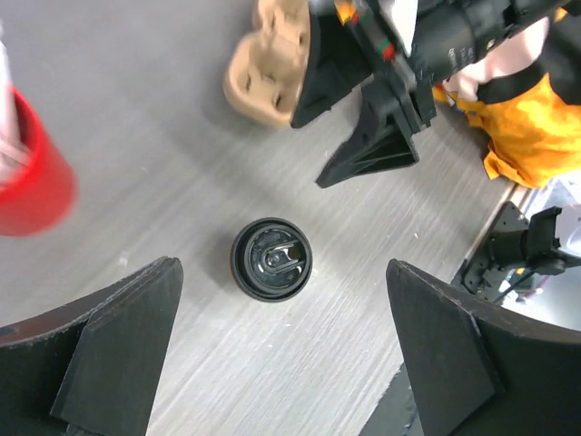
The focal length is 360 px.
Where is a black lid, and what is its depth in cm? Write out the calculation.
Pixel: (270, 256)
Endpoints: (271, 218), (271, 302)
Size in the image = 302 − 218 = 84 px
Physical size ≈ 8.6 cm
Depth = focal length × physical size / size in the image = 360 × 8.6 / 84 = 36.9 cm
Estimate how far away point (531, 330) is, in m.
0.073
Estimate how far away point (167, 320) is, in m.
0.131
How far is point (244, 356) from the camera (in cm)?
43.6
